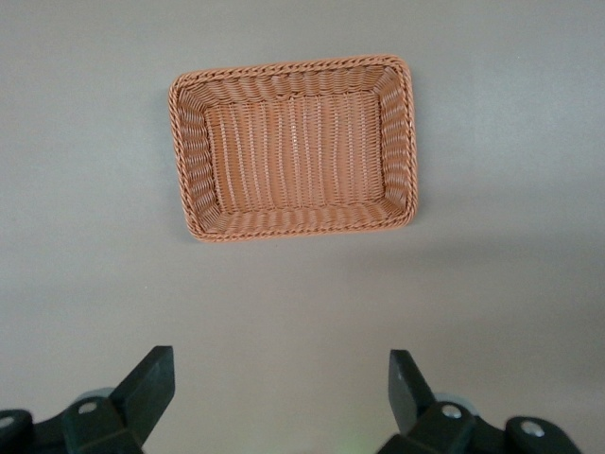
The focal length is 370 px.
Camera-to-brown wicker basket @ [406, 141] range? (in centimetres) Format: JSON
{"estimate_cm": 52.2}
